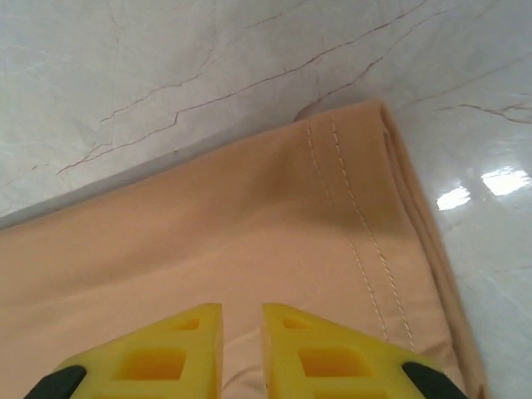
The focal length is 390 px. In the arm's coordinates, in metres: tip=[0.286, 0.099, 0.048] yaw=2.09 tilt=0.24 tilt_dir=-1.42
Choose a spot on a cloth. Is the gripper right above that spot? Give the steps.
Cloth: pixel (306, 216)
Going straight down, the gripper lands at: (265, 243)
Gap right in the picture ≈ 0.012 m
Gap up in the picture ≈ 0.011 m
Picture right, in the arm's axes = (cos(yaw), sin(yaw)) = (cos(2.09), sin(2.09)) = (-0.496, 0.868)
Picture up, in the arm's axes = (-sin(yaw), cos(yaw)) = (-0.868, -0.496)
Move = gap right * picture right + gap up * picture up = 0.012 * (-0.496, 0.868) + 0.011 * (-0.868, -0.496) = (-0.015, 0.005) m
Target = tip + move = (0.286, 0.099) + (-0.015, 0.005) = (0.271, 0.104) m
Length of the move = sqrt((-0.015)^2 + 0.005^2) = 0.016 m
Lined up (within 0.02 m)? 0.016 < 0.02, so yes
